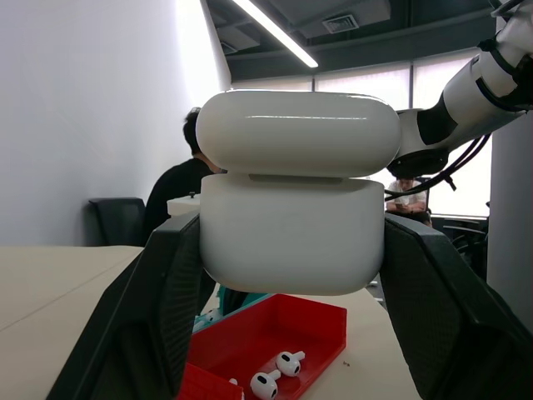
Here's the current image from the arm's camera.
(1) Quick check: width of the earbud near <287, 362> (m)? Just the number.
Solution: 0.019
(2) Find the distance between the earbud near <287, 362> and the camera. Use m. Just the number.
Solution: 0.251
